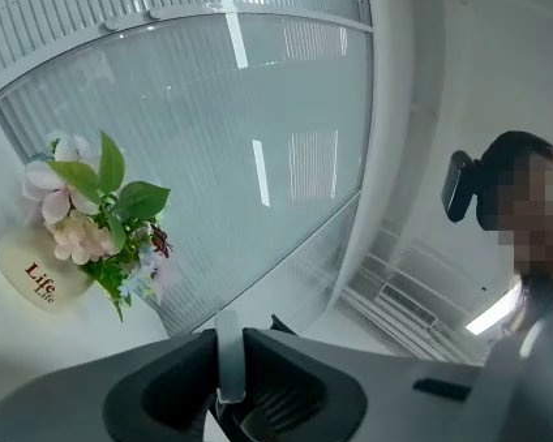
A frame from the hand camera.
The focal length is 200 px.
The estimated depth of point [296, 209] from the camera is 40.1 inches.
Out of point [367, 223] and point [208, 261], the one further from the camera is point [367, 223].
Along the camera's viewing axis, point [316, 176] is 40.4 inches out.
